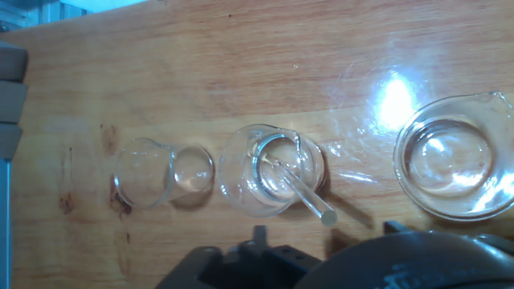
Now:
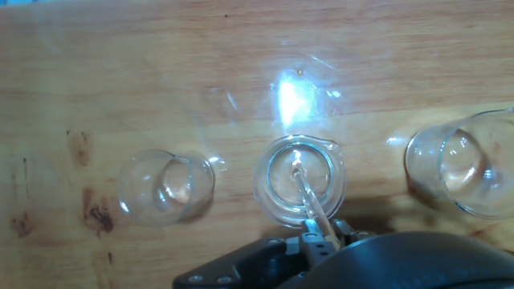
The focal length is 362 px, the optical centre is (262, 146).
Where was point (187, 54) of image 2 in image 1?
[196, 54]
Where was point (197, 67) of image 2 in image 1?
[204, 65]
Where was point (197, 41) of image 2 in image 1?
[204, 41]
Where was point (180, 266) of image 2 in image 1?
[183, 251]
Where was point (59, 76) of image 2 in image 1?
[97, 77]
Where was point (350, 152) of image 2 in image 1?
[344, 148]
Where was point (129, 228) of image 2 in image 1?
[144, 212]
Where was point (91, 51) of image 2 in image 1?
[121, 55]
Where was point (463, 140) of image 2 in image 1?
[471, 136]
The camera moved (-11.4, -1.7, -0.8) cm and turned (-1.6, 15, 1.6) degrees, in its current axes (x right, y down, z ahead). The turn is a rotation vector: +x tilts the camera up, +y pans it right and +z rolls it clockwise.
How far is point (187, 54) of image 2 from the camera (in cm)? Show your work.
Match in image 1: (196, 54)
Lens distortion: small
With the camera's turn undone = (196, 54) rotated by (1.6, -15, -1.6) degrees = (87, 38)
Shift in x = 87 - 187 = -100 px
Pixels from centre = 87 - 262 = -175 px
Depth = (focal length * move right - pixels from centre * move ahead) / shift = (362 * (-11.4) - (-175) * (-0.8)) / (-100) = (-4126.8 - 140) / (-100) = -4266.8 / (-100) = 42.7 cm
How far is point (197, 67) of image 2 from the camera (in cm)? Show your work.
Match in image 1: (204, 65)
Lens distortion: small
With the camera's turn undone = (204, 65) rotated by (1.6, -15, -1.6) degrees = (97, 50)
Shift in x = 97 - 197 = -100 px
Pixels from centre = 97 - 262 = -165 px
Depth = (focal length * move right - pixels from centre * move ahead) / shift = (362 * (-11.4) - (-165) * (-0.8)) / (-100) = (-4126.8 - 132) / (-100) = -4258.8 / (-100) = 42.6 cm
